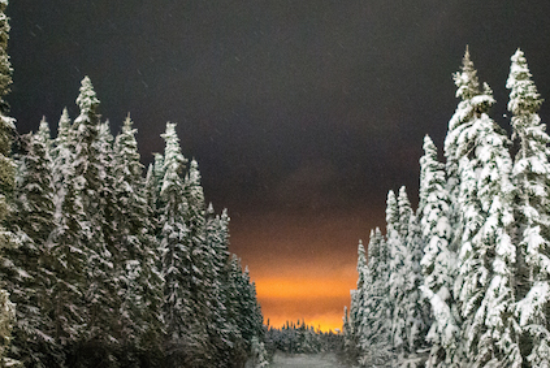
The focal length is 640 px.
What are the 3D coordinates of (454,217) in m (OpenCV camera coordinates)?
(11.09, 2.06, 39.15)

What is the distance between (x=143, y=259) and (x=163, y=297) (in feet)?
16.8

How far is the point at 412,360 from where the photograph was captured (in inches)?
1632

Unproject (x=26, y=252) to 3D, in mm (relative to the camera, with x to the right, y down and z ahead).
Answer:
(-9939, 2733, 26225)

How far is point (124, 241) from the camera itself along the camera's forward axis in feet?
132

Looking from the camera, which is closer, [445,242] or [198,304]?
[445,242]

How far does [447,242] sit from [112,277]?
64.9 ft

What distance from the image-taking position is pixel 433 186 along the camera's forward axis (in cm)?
4095

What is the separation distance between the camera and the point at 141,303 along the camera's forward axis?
39.4 m

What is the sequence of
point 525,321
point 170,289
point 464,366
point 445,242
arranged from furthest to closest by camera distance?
point 170,289
point 445,242
point 464,366
point 525,321

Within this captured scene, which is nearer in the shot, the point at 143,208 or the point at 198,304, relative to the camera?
the point at 143,208

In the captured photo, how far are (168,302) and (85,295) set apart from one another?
16238 mm

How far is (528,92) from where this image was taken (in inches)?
1117

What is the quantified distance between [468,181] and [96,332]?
19.4 metres

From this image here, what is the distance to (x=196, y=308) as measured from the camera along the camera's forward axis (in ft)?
175

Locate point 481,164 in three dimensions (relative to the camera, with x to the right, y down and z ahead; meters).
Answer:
(9.57, -0.91, 29.18)

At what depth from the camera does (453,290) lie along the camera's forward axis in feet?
109

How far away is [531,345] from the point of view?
28053 millimetres

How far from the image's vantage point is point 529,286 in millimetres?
28633

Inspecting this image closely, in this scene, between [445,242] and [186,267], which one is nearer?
[445,242]

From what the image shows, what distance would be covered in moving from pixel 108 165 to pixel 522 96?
80.0 feet

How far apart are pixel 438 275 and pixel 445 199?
604 cm

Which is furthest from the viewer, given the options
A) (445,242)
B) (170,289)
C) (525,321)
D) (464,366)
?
(170,289)
